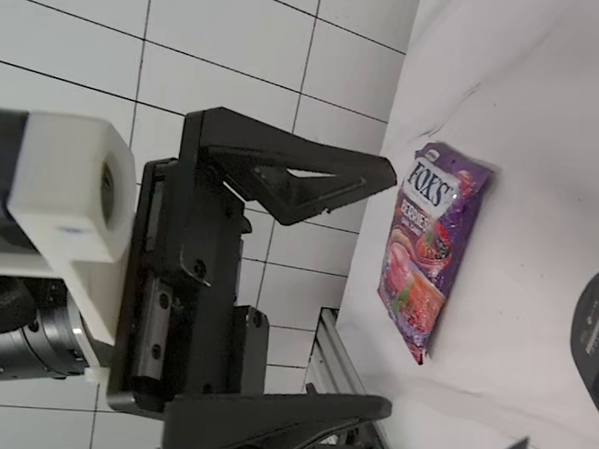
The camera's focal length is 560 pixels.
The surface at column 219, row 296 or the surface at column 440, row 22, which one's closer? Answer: The surface at column 219, row 296
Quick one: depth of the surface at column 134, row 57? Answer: 707 mm
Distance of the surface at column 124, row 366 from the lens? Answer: 221 mm
